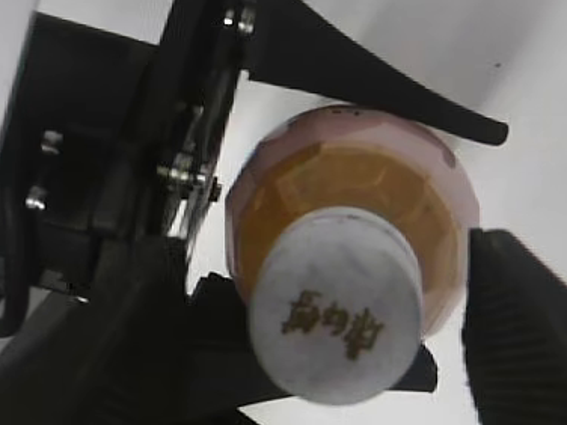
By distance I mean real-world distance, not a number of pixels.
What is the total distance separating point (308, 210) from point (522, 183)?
0.630 ft

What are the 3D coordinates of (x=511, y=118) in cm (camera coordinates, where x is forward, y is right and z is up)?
(31.8, 10.1, 4.1)

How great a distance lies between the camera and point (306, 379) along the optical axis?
12.7 cm

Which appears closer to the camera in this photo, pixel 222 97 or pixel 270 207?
pixel 270 207

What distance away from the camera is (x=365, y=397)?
0.128 meters

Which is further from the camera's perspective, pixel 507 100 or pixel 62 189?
pixel 507 100

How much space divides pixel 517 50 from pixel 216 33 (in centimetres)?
17.7

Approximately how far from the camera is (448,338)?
346mm

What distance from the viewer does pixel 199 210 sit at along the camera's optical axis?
205 millimetres

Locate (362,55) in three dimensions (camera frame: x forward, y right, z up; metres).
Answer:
(0.179, 0.019, 0.039)

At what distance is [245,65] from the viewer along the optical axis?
18.2 centimetres

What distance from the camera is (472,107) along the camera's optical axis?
1.050 ft

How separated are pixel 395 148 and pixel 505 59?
0.554 ft

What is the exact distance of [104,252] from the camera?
0.174 metres

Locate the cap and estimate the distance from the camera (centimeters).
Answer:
[335, 308], 12.4 centimeters

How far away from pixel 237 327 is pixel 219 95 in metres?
0.060

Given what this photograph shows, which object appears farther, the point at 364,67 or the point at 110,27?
the point at 110,27

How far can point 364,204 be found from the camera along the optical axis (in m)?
0.158
